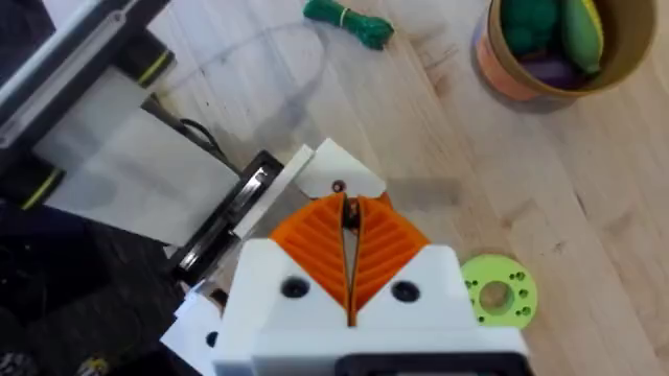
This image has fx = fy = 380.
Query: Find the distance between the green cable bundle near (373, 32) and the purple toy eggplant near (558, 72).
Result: 19.0 cm
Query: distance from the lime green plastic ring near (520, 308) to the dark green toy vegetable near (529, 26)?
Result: 28.8 cm
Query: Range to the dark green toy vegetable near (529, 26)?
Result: 37.2 cm
